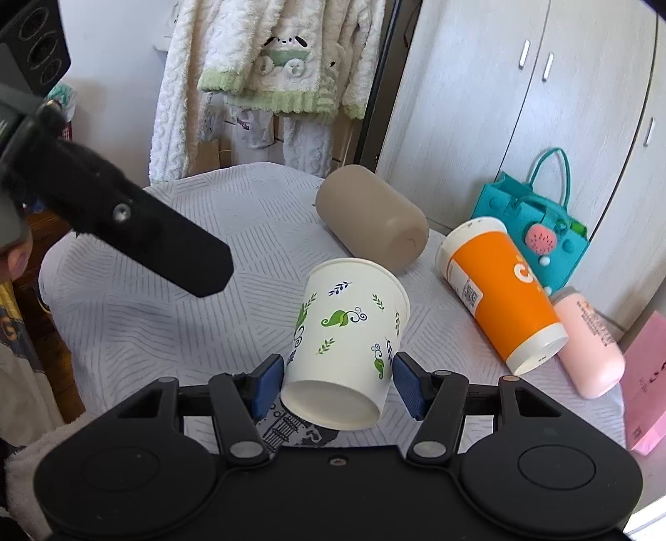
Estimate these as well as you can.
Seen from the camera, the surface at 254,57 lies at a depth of 50 cm.
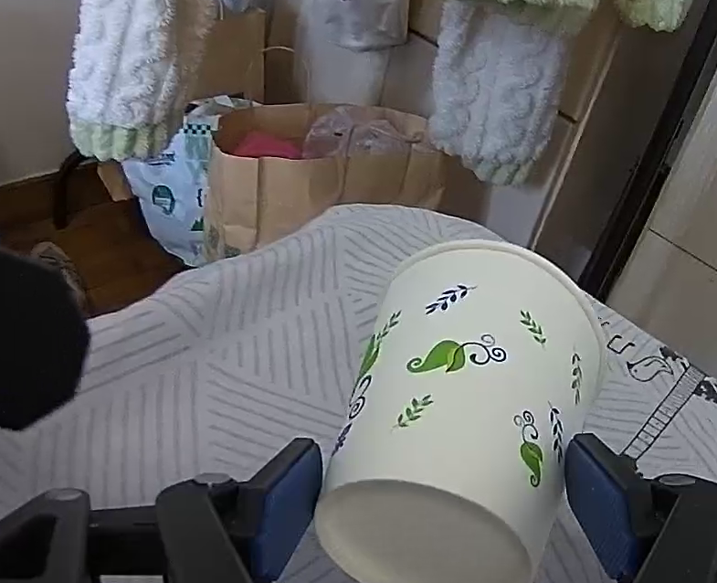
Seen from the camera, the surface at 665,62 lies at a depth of 91 cm.
